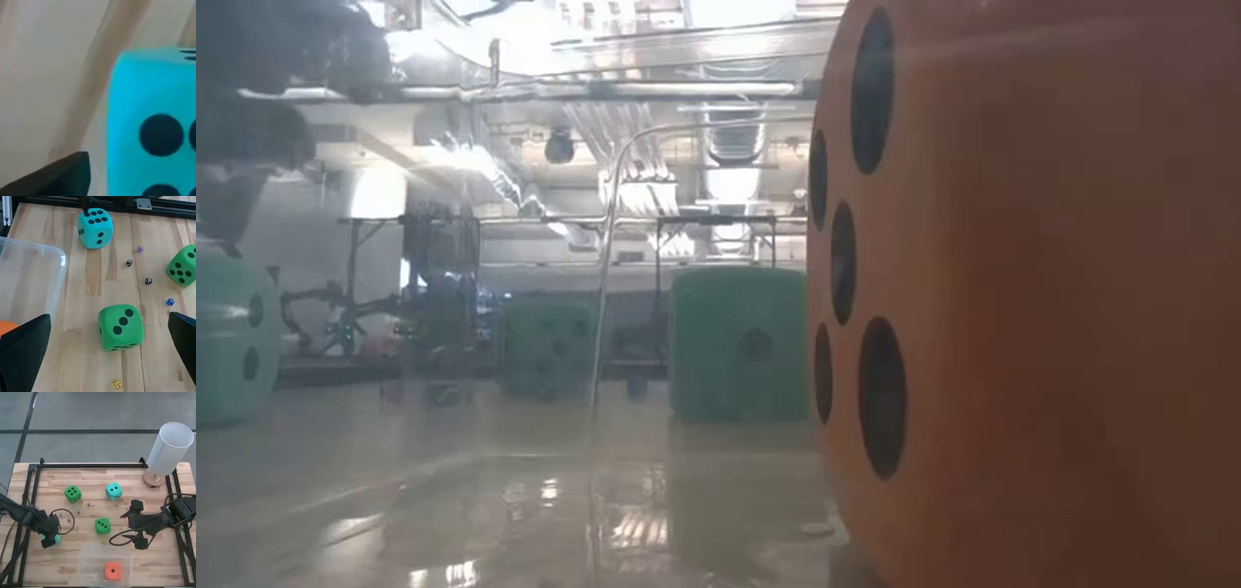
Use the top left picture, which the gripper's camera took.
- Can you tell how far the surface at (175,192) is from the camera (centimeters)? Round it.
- It's 13cm away.
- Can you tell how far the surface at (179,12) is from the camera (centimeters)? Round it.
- It's 19cm away.
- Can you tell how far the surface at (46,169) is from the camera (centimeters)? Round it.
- It's 10cm away.
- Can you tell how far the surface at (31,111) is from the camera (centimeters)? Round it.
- It's 21cm away.
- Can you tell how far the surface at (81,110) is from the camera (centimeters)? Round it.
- It's 21cm away.
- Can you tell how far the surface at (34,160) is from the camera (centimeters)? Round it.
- It's 22cm away.
